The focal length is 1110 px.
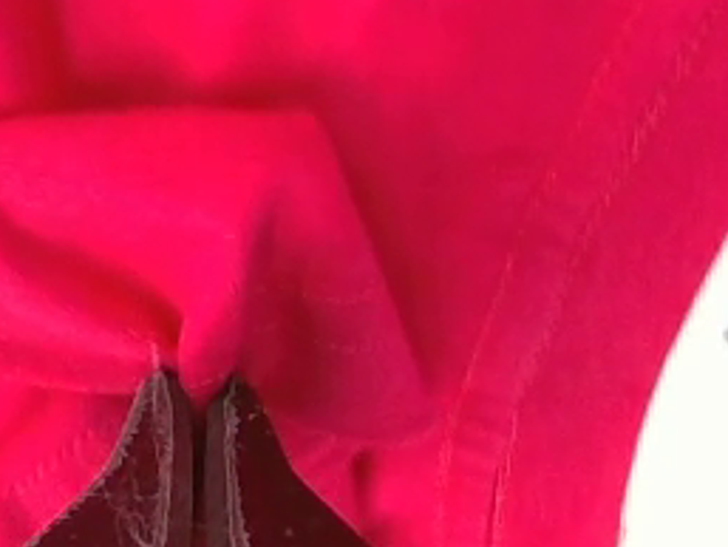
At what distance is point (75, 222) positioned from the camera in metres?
0.14

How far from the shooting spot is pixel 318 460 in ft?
0.53

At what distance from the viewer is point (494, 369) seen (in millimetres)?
160

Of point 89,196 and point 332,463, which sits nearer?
point 89,196

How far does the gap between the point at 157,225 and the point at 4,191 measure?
2.1 centimetres

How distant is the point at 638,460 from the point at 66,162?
0.09 meters

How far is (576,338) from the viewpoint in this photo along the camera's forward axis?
0.16m

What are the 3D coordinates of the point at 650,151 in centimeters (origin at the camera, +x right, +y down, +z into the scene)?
(3.6, -1.6, 14.7)

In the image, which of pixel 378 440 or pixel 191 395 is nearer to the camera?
pixel 191 395

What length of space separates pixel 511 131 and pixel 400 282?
2.5cm

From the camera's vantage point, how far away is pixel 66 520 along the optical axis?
95 mm

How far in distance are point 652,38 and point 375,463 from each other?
0.07 metres

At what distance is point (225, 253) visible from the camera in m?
0.14

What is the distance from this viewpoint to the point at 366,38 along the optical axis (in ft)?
0.46

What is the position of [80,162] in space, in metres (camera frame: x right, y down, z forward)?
(-0.036, -0.014, 0.138)

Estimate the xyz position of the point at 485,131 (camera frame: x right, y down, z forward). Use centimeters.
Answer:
(1.6, -1.9, 14.8)

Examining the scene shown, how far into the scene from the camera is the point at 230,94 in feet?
0.47

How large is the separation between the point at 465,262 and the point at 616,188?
0.072ft

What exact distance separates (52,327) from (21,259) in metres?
0.01

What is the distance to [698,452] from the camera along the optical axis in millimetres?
165
